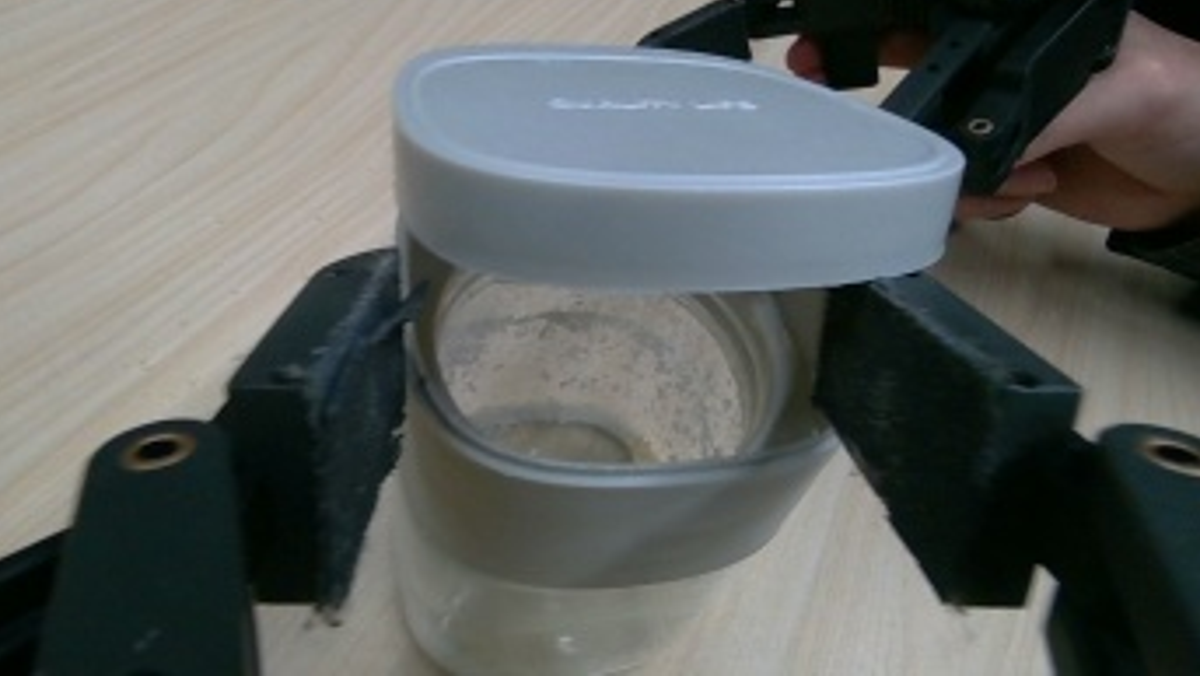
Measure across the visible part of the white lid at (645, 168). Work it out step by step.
Actual size ≈ 6.2 cm
Opposite edges: (397, 168), (960, 168)
Size in the image = 960 − 397 = 563 px
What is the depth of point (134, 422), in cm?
20.3
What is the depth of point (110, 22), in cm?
32.7
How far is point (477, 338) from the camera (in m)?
0.096
